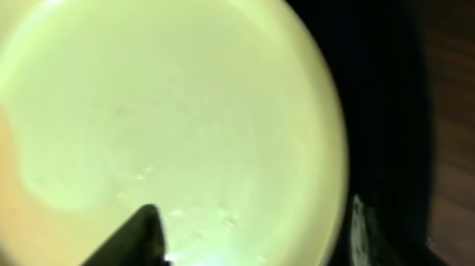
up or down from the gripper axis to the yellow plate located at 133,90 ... down
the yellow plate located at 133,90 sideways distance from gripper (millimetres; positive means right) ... -51
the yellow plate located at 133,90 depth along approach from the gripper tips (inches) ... 4
